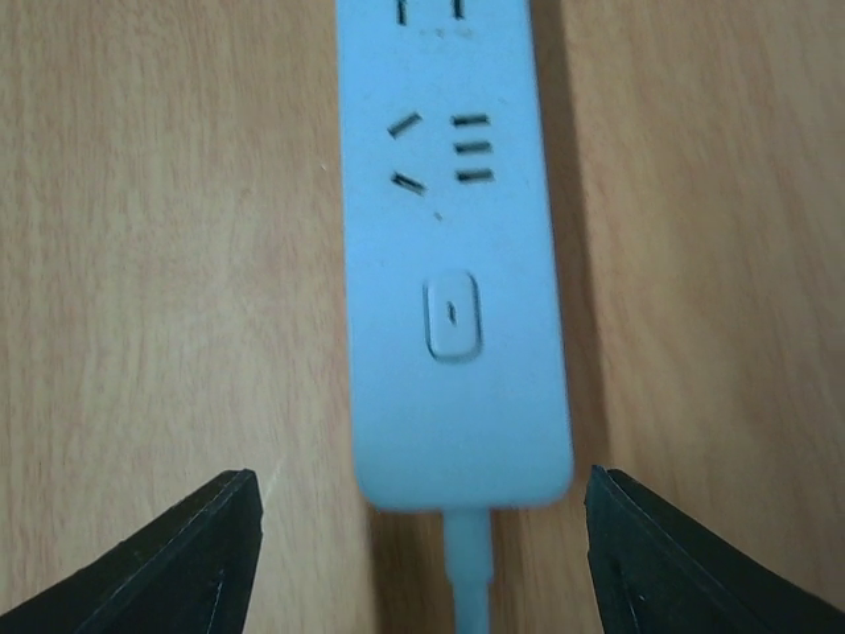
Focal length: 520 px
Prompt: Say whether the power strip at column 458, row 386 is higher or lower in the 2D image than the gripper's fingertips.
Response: The power strip at column 458, row 386 is higher in the 2D image.

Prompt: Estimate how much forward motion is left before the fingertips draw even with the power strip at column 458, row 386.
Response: Looks like 0.6 in.

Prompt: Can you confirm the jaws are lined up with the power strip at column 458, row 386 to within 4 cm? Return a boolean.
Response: True

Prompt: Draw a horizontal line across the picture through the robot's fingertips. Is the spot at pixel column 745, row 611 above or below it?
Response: The spot at pixel column 745, row 611 appears below the robot's fingertips in the picture.

